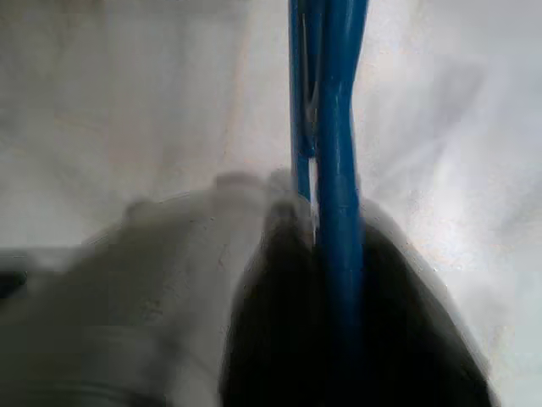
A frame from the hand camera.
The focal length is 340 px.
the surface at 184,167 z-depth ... 60.6 centimeters
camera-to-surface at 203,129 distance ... 59.6 centimeters
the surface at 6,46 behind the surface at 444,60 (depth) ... 30.2 centimeters
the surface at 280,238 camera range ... 6.8 centimeters
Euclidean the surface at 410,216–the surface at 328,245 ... 55.9 centimeters
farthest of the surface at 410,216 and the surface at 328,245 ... the surface at 410,216
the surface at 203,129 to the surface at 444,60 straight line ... 41.3 centimeters
